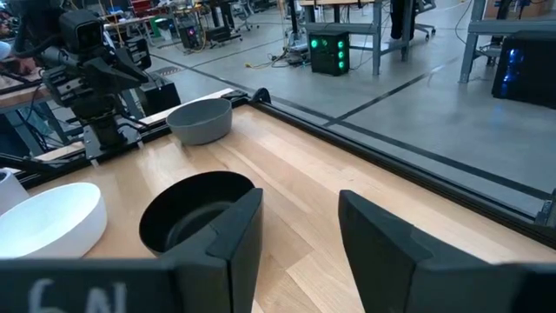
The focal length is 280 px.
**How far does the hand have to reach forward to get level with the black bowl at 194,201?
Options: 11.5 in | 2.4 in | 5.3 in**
11.5 in

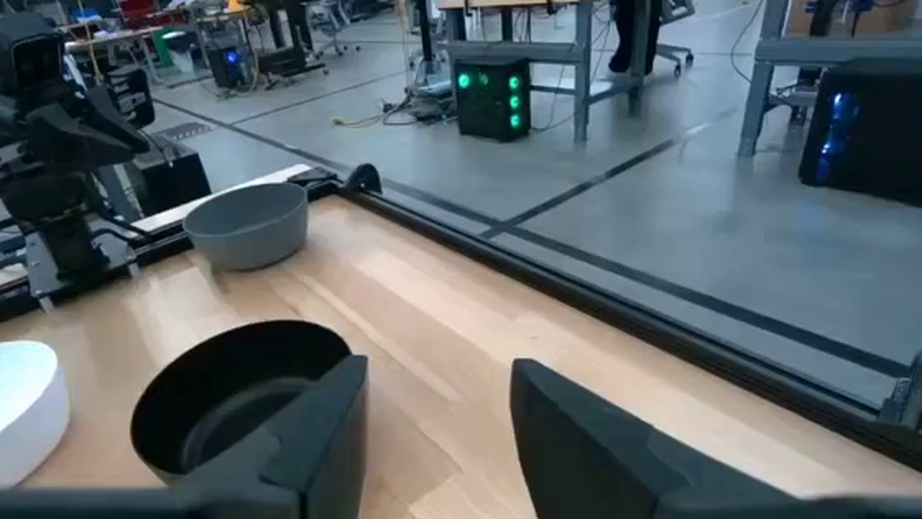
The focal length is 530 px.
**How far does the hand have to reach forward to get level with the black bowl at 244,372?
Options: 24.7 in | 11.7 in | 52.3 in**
11.7 in

